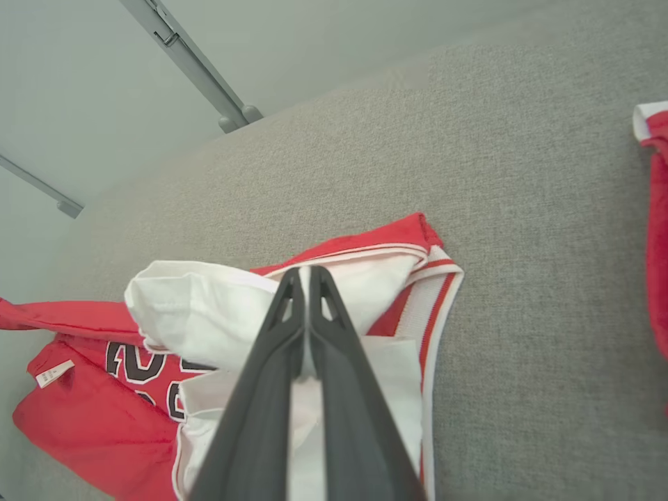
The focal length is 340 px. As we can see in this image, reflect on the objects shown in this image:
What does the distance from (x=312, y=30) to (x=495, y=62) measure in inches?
16.93

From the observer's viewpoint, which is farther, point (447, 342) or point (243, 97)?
point (243, 97)

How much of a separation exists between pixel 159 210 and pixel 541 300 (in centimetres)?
37.5

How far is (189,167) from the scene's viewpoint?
0.417m

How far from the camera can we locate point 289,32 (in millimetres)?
578

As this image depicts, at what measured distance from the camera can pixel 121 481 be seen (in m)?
0.198

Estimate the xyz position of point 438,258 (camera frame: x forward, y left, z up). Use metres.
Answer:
(0.176, -0.051, -0.004)

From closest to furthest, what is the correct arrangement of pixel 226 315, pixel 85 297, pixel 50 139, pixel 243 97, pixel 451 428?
1. pixel 226 315
2. pixel 451 428
3. pixel 85 297
4. pixel 243 97
5. pixel 50 139

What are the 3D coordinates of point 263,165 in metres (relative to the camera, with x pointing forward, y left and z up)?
(0.318, 0.067, 0.080)

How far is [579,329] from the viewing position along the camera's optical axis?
0.142 meters

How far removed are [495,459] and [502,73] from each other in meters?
0.224

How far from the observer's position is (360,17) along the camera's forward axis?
0.545 meters

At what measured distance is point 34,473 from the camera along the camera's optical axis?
297 millimetres

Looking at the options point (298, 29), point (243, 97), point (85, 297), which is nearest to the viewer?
point (85, 297)

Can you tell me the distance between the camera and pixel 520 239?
170 millimetres

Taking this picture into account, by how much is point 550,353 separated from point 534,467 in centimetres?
4.2

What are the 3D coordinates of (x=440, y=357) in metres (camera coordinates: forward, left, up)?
(0.160, -0.047, -0.048)

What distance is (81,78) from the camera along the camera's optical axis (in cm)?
69.8

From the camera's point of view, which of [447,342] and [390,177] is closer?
[447,342]

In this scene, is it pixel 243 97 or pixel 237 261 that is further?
pixel 243 97

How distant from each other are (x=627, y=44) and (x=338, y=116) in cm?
19.1

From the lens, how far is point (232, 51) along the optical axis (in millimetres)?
621

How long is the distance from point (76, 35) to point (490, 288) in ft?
2.833
